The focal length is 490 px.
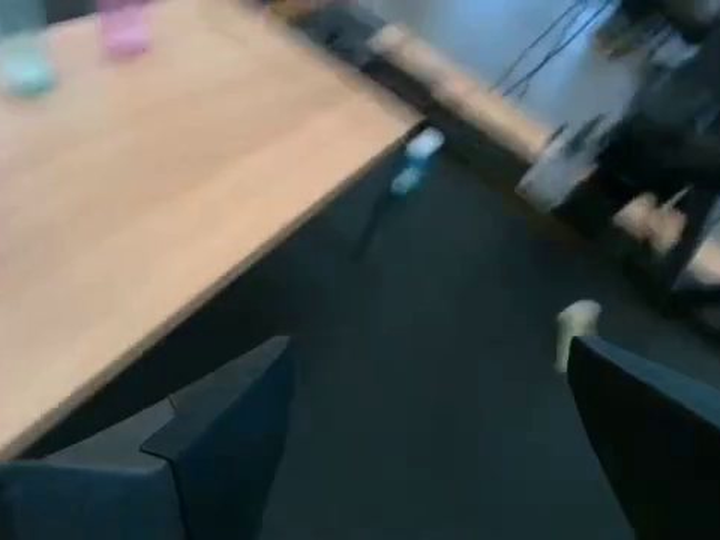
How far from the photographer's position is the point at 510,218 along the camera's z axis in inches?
21.44

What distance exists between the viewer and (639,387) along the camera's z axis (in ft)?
0.249

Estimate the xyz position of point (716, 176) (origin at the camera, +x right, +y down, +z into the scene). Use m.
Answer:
(0.192, -0.051, 0.250)

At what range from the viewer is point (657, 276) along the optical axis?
52.5 cm

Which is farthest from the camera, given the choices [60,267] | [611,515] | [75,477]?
[611,515]

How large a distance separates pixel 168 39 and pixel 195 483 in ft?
1.083

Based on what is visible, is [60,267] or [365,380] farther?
[365,380]

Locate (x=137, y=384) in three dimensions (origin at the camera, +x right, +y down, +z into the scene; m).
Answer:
(-0.150, 0.078, 0.335)

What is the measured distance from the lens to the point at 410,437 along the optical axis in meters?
0.363

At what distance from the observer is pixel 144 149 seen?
263 millimetres

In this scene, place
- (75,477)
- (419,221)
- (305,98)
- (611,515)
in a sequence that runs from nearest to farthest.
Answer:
(75,477), (305,98), (611,515), (419,221)

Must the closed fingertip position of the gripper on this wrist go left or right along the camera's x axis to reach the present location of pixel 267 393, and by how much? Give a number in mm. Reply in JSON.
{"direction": "left", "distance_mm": 33}

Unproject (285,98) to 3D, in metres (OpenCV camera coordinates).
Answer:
(-0.048, -0.113, 0.322)

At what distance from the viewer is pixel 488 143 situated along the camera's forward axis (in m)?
0.596

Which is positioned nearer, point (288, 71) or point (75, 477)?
point (75, 477)

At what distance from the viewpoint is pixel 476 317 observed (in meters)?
0.448

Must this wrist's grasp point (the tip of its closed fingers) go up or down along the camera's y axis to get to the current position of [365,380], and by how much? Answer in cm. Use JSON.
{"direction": "down", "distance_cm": 6.6}

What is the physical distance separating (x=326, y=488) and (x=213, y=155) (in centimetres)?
22.5

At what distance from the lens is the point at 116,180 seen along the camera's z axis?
24.6 cm

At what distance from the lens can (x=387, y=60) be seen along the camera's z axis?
2.076 feet

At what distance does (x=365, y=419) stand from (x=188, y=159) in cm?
21.9

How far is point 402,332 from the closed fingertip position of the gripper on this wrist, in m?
0.312

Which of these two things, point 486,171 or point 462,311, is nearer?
point 462,311

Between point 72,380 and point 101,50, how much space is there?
0.212 m

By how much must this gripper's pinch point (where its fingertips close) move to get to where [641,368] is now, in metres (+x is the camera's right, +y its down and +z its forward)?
(0.032, -0.003, -0.028)

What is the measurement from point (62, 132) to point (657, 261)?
575 mm
